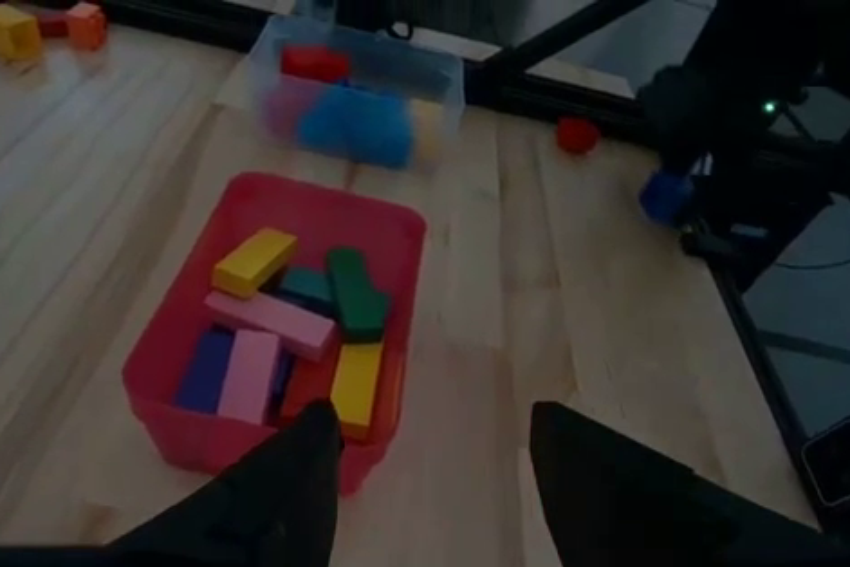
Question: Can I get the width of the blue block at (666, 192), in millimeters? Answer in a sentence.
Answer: The blue block at (666, 192) is roughly 41 mm across.

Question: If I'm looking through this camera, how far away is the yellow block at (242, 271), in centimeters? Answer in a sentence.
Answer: In camera coordinates, the yellow block at (242, 271) has a depth of 34.4 cm.

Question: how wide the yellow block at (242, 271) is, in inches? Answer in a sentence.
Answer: To fit around the yellow block at (242, 271), the fingers should spread 1.1 in.

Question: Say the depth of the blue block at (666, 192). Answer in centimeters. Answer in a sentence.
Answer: Looking through the camera, the blue block at (666, 192) is about 54.7 cm away.

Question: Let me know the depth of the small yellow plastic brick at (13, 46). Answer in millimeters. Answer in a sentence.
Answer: Relative to the camera, the small yellow plastic brick at (13, 46) sits at a depth of 520 mm.

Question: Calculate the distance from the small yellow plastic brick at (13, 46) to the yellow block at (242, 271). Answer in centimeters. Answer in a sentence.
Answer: The 3D distance between the small yellow plastic brick at (13, 46) and the yellow block at (242, 271) comes to 37.9 cm.

